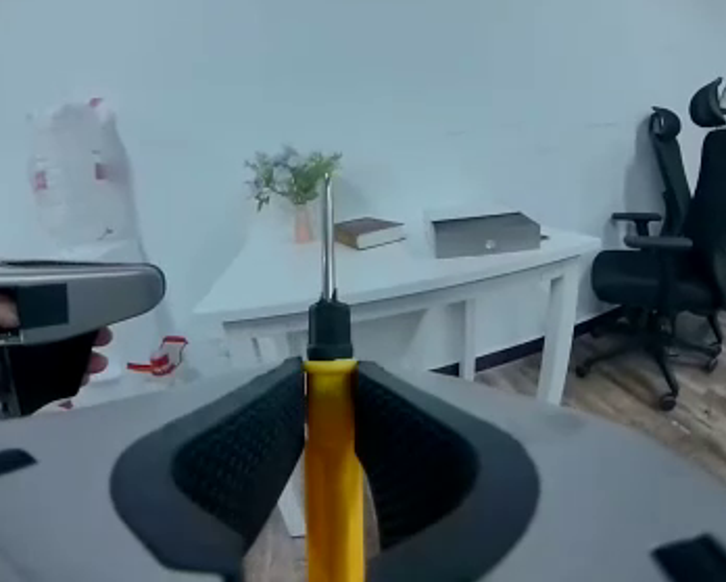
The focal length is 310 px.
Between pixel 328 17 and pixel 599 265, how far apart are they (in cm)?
163.8

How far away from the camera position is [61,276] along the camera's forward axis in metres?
0.108

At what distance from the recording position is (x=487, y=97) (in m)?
1.067

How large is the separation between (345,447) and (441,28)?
1.372 meters

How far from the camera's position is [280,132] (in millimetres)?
970

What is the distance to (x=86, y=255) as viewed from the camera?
779 mm

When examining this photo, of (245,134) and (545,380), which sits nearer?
(545,380)

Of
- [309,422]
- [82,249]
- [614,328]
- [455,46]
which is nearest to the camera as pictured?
[309,422]

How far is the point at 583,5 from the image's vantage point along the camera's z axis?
0.987 metres

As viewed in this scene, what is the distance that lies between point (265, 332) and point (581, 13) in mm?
1920

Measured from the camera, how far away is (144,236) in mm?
997

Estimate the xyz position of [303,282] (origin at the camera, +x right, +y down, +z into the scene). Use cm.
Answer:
(-12.4, -1.5, 65.7)

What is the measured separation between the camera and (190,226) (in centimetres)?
102.0

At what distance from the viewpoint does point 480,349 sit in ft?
4.766

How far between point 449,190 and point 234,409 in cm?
122.4

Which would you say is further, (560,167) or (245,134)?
(560,167)

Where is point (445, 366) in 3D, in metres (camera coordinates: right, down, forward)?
(0.368, 0.342, 1.434)

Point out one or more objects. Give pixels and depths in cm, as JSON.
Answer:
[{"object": "screwdriver", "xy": [330, 472], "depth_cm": 11.6}, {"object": "container", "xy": [487, 234], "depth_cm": 66.2}]
